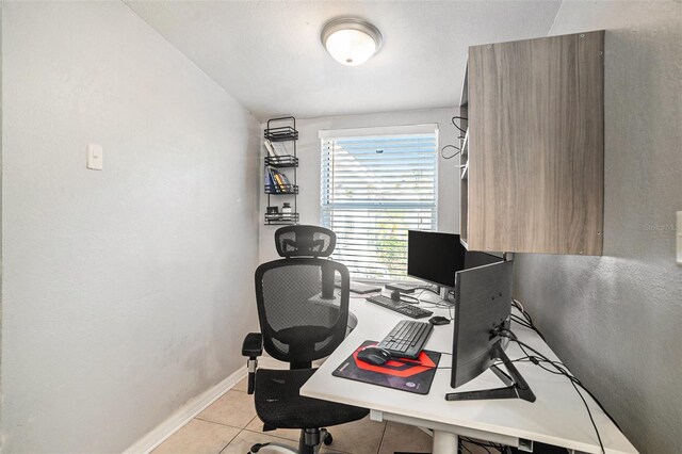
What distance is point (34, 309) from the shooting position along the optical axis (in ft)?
4.26

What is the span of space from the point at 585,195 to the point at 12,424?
2.32 m

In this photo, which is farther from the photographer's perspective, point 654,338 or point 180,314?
point 180,314

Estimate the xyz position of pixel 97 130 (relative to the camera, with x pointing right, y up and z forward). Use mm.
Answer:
(-1194, 473, 1537)

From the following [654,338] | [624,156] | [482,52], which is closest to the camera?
[654,338]

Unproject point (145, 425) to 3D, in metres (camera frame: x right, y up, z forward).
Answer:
(-1.15, -1.17, 1.84)

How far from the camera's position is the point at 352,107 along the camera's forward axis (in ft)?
9.30

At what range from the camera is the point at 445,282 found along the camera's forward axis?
2121mm

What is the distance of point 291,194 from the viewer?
314cm

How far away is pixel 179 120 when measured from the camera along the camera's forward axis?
208 centimetres

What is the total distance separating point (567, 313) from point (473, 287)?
2.34 ft

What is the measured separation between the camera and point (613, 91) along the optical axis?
1023 millimetres

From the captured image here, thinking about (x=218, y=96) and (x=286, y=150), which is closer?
(x=218, y=96)

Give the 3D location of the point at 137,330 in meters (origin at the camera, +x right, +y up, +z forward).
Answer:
(-1.16, -0.59, 1.78)

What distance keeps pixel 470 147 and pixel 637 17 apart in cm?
55

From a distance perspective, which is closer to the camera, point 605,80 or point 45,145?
point 605,80

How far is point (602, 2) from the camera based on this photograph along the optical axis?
3.55ft

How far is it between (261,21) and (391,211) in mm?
1835

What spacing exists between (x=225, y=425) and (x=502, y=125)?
7.96 ft

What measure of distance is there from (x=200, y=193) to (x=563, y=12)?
237 cm

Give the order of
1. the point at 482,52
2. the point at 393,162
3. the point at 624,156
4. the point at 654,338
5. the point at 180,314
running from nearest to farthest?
the point at 654,338, the point at 624,156, the point at 482,52, the point at 180,314, the point at 393,162

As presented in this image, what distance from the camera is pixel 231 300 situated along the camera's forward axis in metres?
2.72

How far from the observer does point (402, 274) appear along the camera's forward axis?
2.89 m
